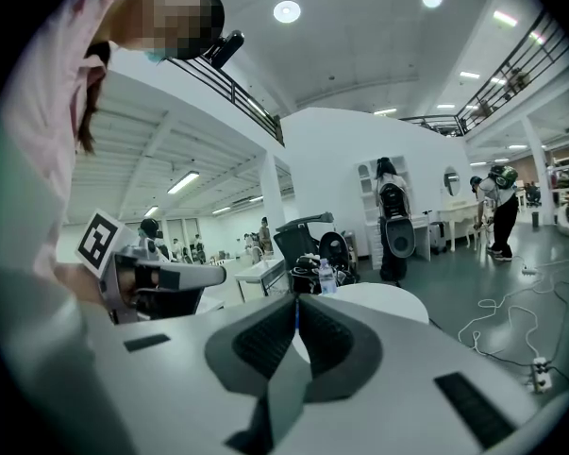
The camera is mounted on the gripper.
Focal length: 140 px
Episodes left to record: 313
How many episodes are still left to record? 313 episodes
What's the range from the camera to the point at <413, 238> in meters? 1.12
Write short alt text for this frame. Wide-angle gripper view of a bright, open workspace with several people in it.
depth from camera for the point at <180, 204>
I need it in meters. 4.25
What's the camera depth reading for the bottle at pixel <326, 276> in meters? 0.58
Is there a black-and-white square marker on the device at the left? Yes, there is.
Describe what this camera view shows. A fisheye view over dark gripper jaws into a large white room with a grey-green floor, where a person in pink stands close on the left holding a device with a square black-and-white marker, and other people work in the background.
